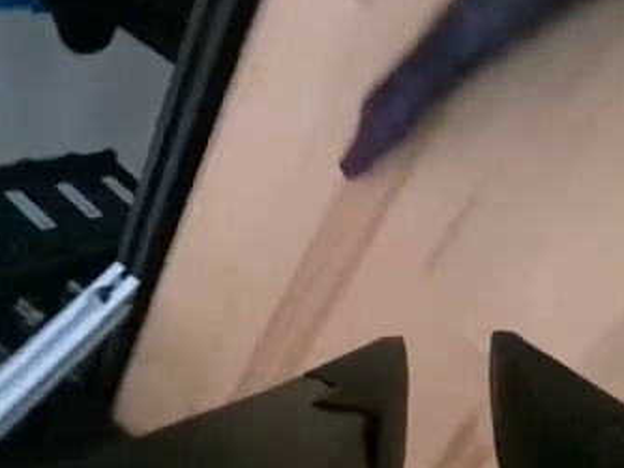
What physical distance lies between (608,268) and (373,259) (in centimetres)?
9.4

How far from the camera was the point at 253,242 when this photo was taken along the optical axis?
0.954 feet

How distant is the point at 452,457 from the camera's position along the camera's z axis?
253 mm

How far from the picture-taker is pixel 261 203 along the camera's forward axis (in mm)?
284

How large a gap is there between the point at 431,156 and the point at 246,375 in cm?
15.8

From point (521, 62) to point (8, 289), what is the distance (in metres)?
0.323

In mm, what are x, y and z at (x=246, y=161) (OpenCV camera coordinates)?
(-29, -33, 286)

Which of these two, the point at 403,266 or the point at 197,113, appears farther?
the point at 197,113

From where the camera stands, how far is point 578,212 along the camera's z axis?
0.202 m

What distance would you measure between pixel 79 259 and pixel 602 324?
324mm

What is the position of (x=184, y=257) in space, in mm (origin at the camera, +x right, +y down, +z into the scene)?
(-65, 13, 324)

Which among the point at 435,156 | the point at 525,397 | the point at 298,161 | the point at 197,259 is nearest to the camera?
the point at 525,397

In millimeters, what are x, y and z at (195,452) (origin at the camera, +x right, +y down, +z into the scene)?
(-11, 21, 58)

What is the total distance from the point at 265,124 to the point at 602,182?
0.146 m

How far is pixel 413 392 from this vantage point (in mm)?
258

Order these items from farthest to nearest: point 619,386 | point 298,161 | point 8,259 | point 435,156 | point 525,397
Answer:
point 8,259, point 298,161, point 435,156, point 619,386, point 525,397

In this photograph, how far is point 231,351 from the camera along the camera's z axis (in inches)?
12.60

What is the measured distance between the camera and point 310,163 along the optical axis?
26.5 centimetres

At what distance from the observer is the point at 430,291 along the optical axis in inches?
9.45

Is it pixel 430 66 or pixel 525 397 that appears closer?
pixel 525 397

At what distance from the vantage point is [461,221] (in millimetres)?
228

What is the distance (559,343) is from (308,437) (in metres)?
0.179

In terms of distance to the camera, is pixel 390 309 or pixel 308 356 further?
pixel 308 356
